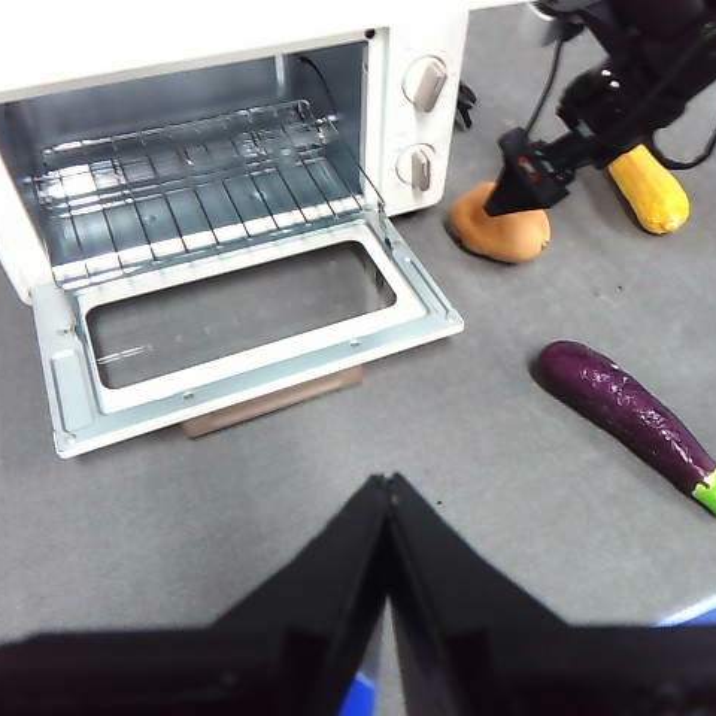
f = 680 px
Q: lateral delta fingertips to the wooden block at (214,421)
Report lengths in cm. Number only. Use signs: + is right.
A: -12.3
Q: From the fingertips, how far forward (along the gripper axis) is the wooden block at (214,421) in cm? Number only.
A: 33.3
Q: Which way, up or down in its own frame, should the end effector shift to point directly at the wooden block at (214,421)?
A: down
